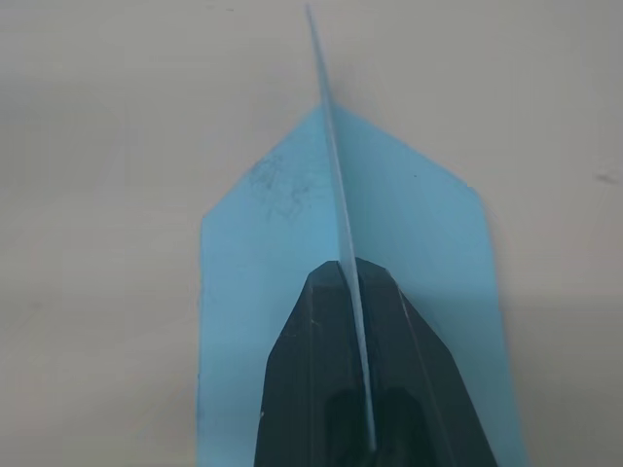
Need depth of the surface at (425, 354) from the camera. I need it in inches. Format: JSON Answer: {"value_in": 2.6}
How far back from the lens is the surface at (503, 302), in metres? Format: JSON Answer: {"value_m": 0.100}
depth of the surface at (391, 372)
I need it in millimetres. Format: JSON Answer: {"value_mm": 62}
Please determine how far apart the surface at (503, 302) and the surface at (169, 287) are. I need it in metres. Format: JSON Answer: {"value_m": 0.090}
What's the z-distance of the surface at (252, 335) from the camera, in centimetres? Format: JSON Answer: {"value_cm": 9.6}
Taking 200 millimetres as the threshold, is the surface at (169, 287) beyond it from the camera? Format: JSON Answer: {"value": false}
